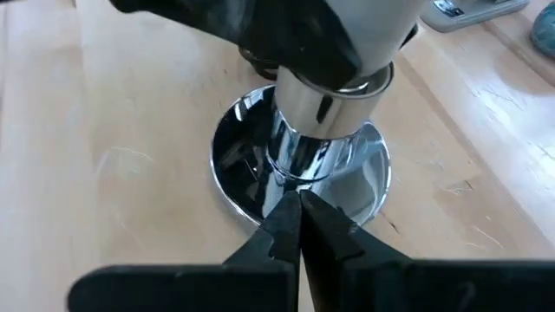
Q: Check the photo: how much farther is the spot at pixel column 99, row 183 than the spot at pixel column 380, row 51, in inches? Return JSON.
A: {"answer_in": 2.6}
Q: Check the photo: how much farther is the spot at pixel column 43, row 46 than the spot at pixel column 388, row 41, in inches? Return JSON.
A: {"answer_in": 4.4}
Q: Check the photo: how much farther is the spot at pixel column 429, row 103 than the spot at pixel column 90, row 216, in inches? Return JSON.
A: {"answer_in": 2.4}
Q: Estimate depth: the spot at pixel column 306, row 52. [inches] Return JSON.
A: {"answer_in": 3.3}
